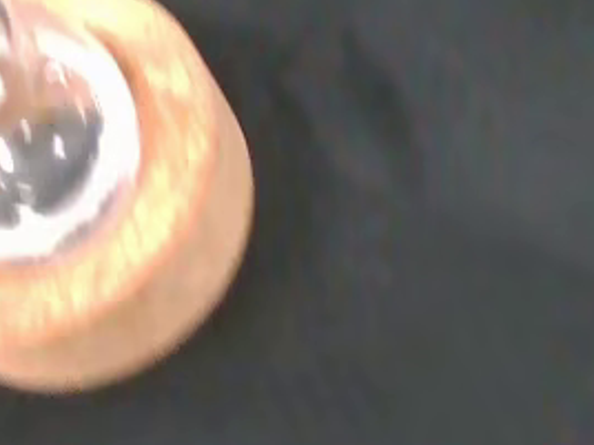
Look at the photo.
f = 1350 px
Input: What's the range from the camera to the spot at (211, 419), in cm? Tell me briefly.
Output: 31.2 cm.
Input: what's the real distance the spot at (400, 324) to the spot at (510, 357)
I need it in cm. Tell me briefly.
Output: Around 2.6 cm, point to point.
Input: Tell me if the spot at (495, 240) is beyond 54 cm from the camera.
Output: No.
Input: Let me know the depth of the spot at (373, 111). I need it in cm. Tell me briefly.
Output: I'd say 33.3 cm.
